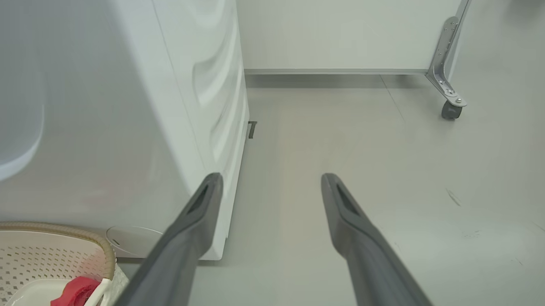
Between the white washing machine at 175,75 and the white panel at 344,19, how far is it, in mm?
651 mm.
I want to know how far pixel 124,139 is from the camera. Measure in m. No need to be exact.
0.24 m.
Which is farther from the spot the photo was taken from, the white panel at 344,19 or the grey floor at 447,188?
The white panel.
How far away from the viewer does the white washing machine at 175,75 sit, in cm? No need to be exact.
24 cm.
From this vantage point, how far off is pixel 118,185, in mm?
277 mm.
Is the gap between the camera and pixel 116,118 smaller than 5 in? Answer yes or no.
No.
